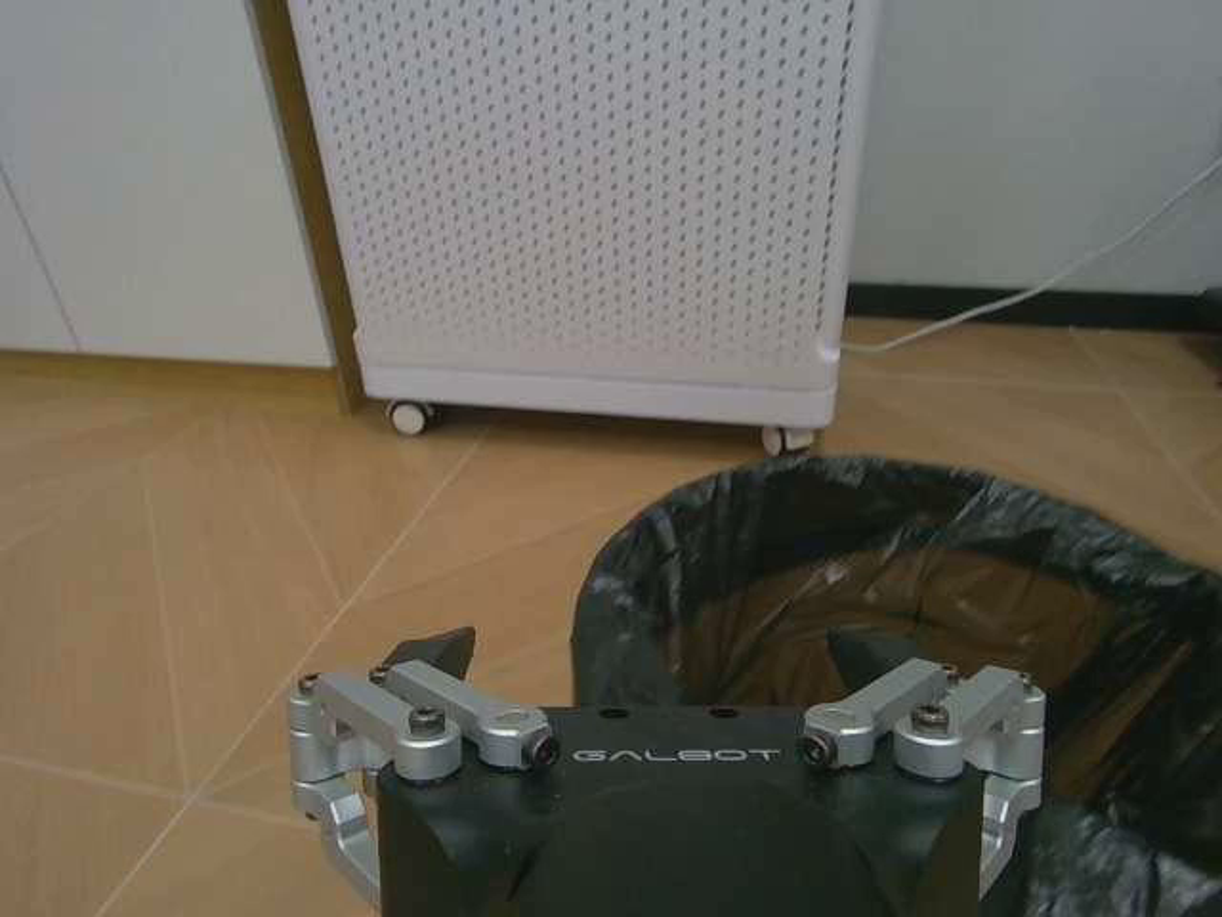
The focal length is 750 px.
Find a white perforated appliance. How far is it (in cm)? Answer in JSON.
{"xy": [592, 199], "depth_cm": 74.3}
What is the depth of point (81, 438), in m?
0.985
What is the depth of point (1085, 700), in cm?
30.2
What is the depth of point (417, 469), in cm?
88.8
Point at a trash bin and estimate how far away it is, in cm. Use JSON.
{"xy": [715, 602], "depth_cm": 35.8}
